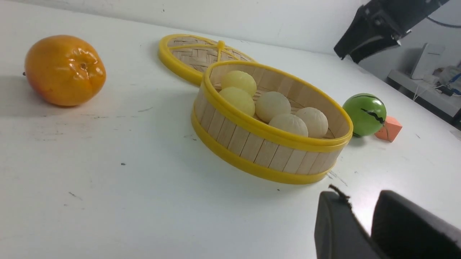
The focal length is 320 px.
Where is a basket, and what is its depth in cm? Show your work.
Position in the image: (282, 157)
Edge pixels: (197, 95), (340, 152)
Apparent size = sqrt((340 - 197)^2 + (152 - 95)^2) = 154 px
Physical size ≈ 19.8 cm
Depth = focal length * physical size / apparent size = 320 * 19.8 / 154 = 41.1 cm
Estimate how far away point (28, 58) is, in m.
0.346
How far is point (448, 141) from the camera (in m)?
0.743
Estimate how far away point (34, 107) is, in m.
0.363
